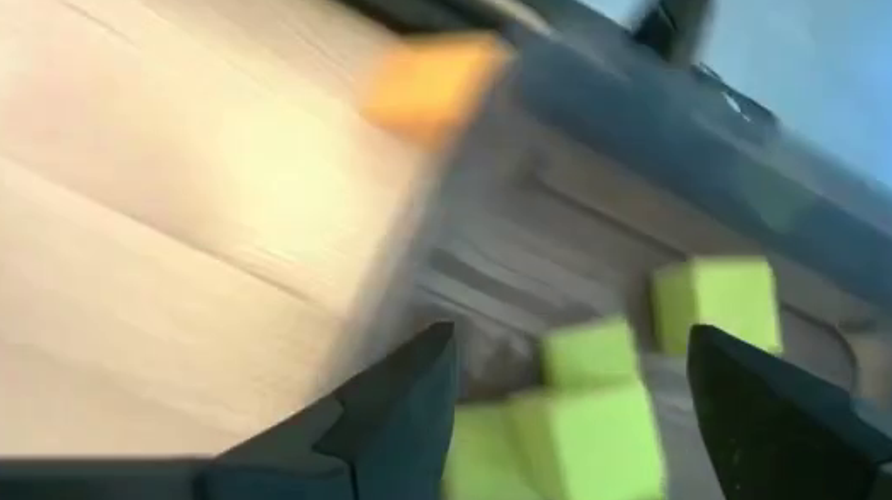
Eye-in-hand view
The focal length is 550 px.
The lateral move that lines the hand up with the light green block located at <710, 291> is 5 centimeters to the right.
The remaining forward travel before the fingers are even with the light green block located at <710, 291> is 8 centimeters.
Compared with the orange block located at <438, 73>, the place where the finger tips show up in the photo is lower.
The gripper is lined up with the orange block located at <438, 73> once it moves 4 centimeters to the left and 5 centimeters up.
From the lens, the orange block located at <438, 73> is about 18 centimeters away.
